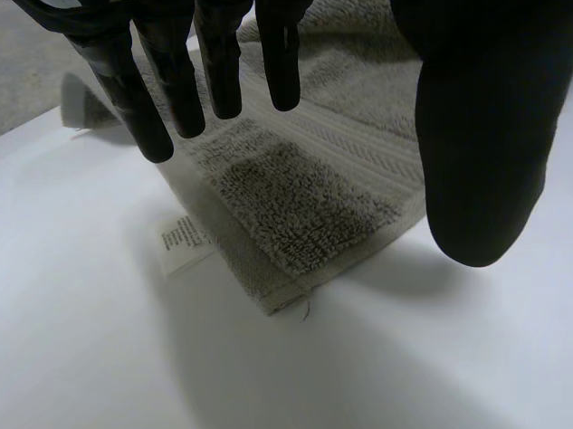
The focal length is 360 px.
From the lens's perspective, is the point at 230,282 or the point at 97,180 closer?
the point at 230,282

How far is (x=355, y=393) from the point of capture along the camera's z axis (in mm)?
118

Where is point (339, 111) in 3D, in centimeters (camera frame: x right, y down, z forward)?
(3.4, -6.6, 22.8)

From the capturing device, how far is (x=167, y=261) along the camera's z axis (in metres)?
0.18

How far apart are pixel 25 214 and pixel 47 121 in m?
0.27

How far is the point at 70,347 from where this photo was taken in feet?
0.51

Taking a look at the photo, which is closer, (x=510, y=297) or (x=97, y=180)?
(x=510, y=297)

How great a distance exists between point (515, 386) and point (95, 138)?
0.36m

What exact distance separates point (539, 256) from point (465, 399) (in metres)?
0.07

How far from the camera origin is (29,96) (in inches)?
20.71

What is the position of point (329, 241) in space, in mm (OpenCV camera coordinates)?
(19, 12, 160)

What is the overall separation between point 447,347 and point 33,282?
210 mm

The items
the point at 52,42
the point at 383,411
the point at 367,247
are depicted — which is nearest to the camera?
the point at 383,411

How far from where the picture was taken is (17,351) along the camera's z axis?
160 mm

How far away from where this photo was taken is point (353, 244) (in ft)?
0.51

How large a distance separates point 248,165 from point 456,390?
0.494ft

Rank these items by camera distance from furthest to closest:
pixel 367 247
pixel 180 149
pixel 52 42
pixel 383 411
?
pixel 52 42, pixel 180 149, pixel 367 247, pixel 383 411

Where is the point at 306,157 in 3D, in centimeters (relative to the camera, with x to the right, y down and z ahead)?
(1.1, -3.3, 20.5)

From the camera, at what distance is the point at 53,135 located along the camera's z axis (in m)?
0.40

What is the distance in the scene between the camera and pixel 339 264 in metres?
0.15

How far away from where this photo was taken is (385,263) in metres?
0.15

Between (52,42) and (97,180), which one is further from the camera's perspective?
(52,42)

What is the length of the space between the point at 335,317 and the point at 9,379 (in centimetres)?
14.1
